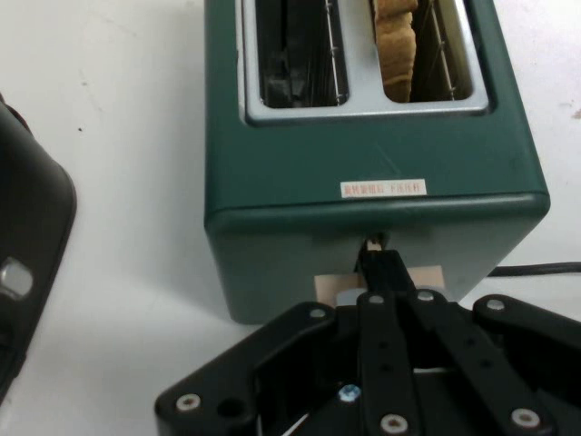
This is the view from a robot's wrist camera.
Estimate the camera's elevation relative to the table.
Approximately 33.0 cm.

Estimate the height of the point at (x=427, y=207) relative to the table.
Approximately 15.6 cm.

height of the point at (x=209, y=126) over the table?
Approximately 15.5 cm.

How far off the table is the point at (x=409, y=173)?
Approximately 15.9 cm.

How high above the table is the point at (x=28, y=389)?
Approximately 0.0 cm.

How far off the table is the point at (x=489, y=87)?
Approximately 15.7 cm.

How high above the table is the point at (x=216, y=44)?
Approximately 15.7 cm.

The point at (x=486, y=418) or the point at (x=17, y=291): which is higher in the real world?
The point at (x=486, y=418).

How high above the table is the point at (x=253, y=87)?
Approximately 15.9 cm.

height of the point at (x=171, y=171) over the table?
Approximately 0.0 cm.

